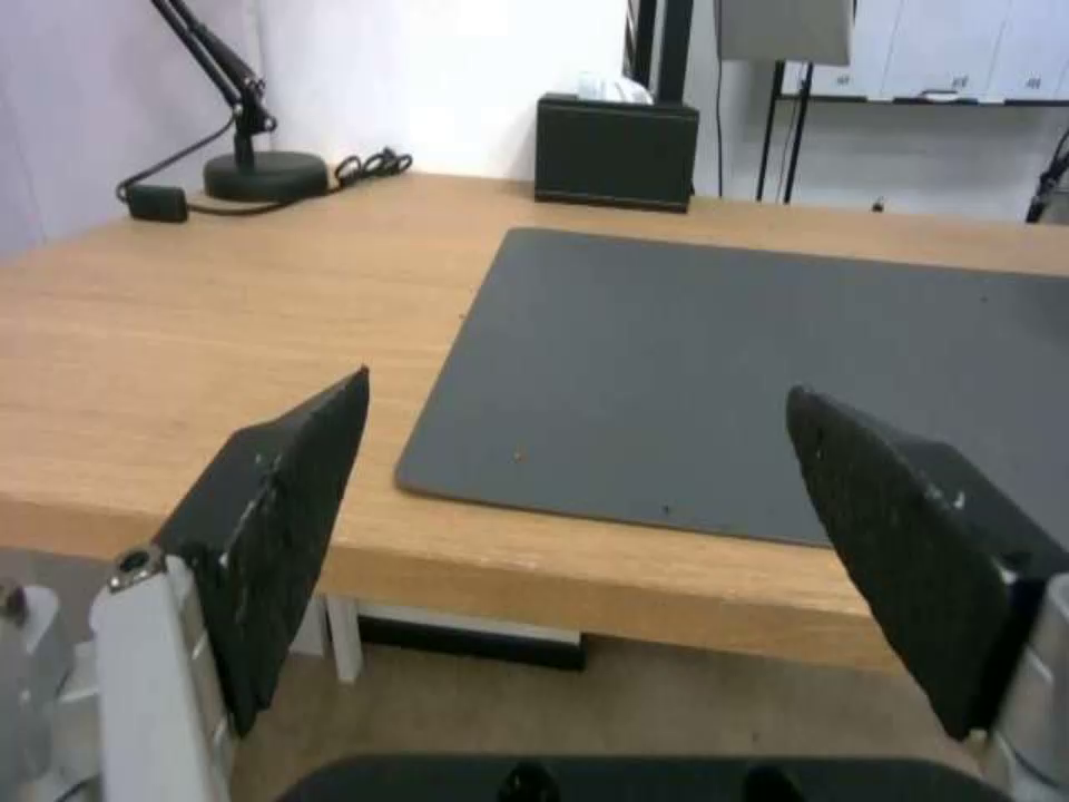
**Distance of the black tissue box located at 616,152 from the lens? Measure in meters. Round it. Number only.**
0.67

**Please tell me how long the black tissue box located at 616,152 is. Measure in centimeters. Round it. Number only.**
20

